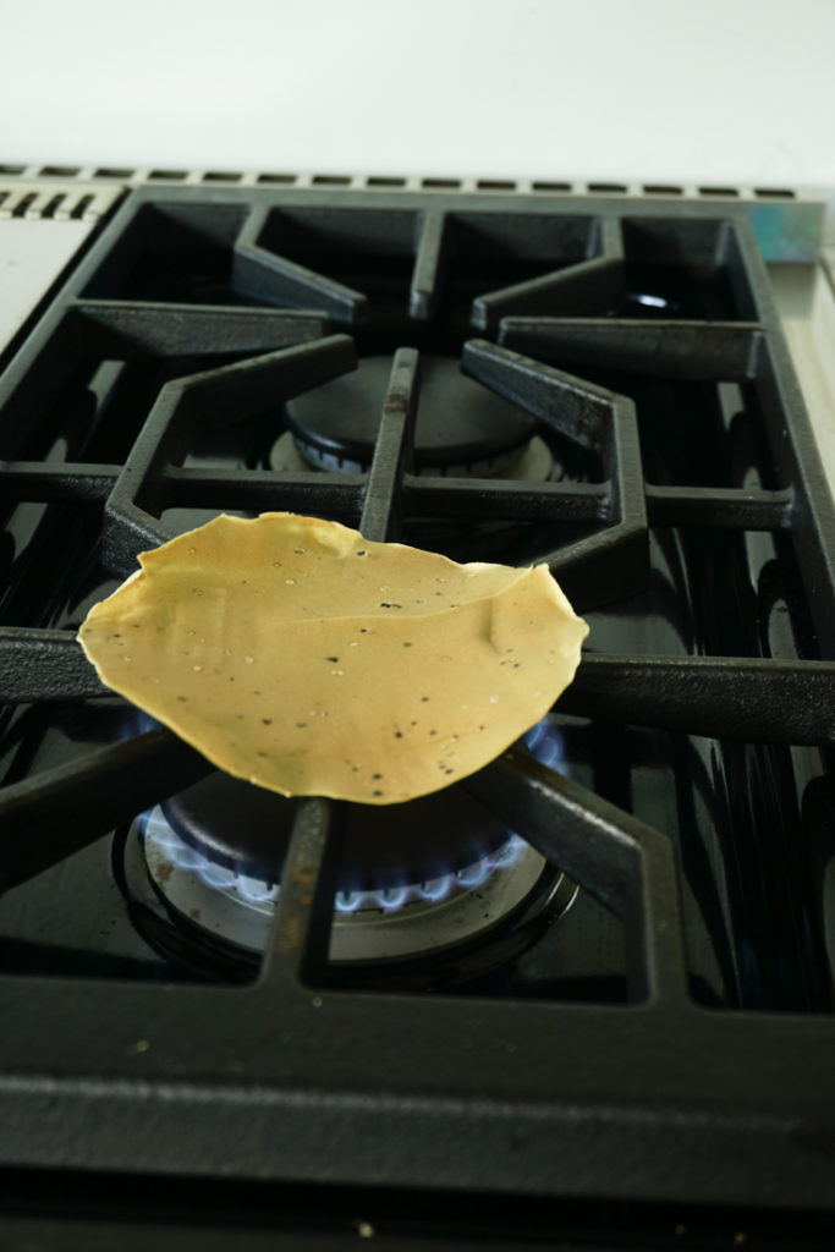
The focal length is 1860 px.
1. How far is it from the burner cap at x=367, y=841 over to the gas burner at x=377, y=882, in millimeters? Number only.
13
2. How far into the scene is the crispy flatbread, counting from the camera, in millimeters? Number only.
554
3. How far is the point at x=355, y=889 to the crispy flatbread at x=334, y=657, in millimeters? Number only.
70
